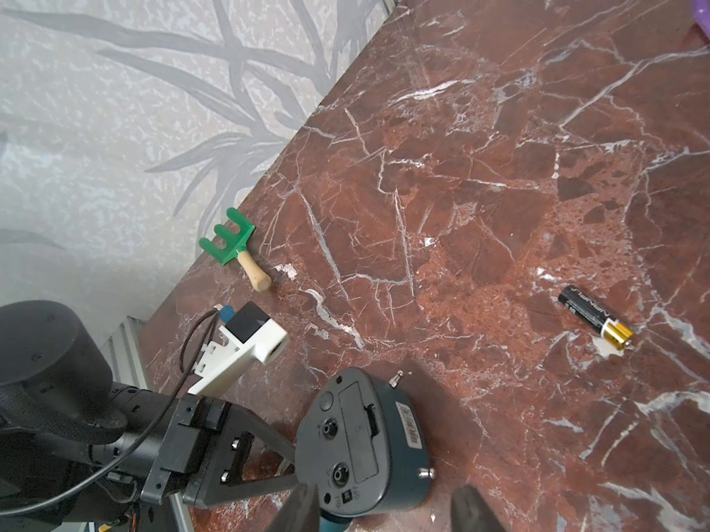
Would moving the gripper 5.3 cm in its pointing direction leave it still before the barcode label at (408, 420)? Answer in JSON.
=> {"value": true}
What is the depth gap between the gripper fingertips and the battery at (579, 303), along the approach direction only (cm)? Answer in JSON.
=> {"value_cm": 14.3}
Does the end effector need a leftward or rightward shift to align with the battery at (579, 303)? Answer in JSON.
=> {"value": "right"}
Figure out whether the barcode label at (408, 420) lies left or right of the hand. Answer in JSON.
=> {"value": "right"}
